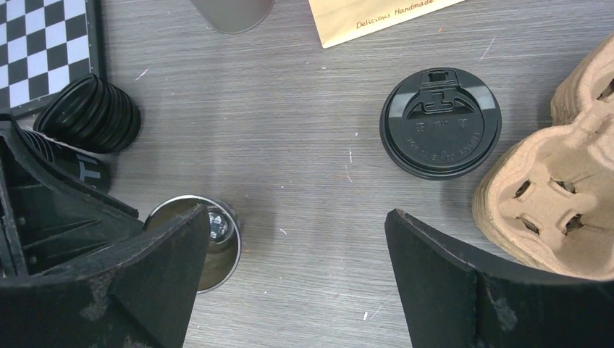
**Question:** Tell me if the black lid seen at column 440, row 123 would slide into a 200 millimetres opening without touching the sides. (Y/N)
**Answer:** Y

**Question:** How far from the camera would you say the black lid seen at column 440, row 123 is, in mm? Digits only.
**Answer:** 237

